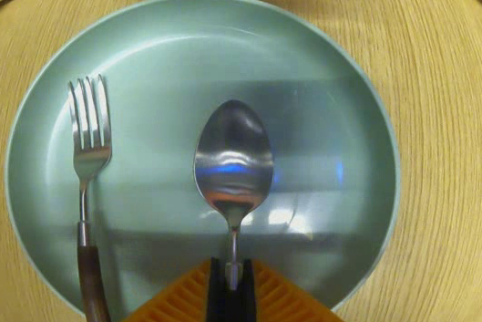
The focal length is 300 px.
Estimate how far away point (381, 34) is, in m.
0.170
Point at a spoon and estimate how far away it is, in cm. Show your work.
Pixel: (233, 164)
Edge pixels: (202, 194), (268, 194)
Apparent size = 268 - 202 = 66 px
Real size: about 3.2 cm
Distance = focal length * real size / apparent size = 300 * 3.2 / 66 = 14.5 cm
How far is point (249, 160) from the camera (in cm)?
14.3
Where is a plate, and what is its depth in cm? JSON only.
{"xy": [153, 40], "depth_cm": 15.9}
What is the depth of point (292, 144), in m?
0.153
